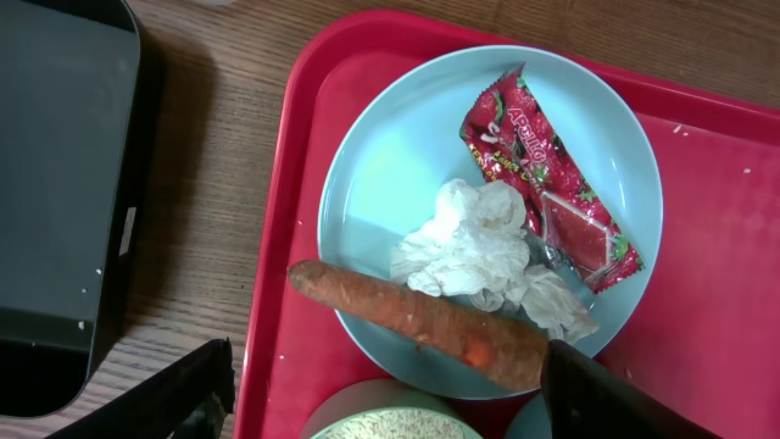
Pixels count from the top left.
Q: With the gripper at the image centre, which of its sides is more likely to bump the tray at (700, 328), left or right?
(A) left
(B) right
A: B
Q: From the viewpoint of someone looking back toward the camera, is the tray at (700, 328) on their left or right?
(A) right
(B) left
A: B
